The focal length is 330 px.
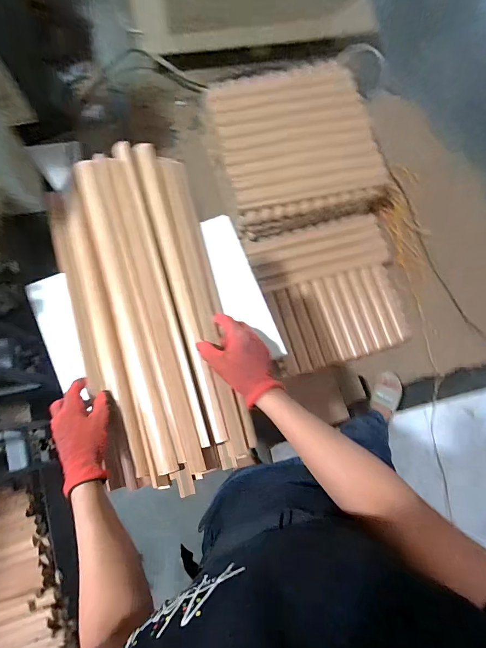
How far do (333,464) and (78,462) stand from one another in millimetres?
353

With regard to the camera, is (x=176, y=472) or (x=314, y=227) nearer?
(x=176, y=472)

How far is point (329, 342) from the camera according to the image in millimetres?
1294

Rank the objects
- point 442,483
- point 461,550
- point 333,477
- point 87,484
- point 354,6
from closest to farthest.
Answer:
point 461,550
point 333,477
point 87,484
point 442,483
point 354,6

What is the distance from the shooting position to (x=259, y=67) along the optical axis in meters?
1.763

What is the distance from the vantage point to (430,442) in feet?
4.244

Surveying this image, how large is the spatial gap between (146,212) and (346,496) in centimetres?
55.5

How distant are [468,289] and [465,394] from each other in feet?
1.631

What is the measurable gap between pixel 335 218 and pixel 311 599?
140.6cm

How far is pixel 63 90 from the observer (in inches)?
66.50

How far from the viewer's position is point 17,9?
1422 millimetres

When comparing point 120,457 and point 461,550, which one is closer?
point 461,550

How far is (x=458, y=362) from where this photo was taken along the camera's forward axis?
133.9cm

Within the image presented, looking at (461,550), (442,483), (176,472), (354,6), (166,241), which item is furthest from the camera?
(354,6)

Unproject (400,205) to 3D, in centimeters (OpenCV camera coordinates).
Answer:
(69.1, -50.1, 157.5)

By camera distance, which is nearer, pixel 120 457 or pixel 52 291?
pixel 120 457

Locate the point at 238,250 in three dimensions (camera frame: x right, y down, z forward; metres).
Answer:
(-0.011, -0.134, 0.670)

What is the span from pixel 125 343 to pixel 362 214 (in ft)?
3.959

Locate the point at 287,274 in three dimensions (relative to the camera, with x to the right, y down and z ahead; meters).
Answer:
(0.172, -0.175, 1.336)

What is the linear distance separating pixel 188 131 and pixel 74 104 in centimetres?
52.7

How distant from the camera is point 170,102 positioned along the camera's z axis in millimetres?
1783

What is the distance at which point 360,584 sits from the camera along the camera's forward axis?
0.867 feet

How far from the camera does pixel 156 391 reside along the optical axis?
530mm
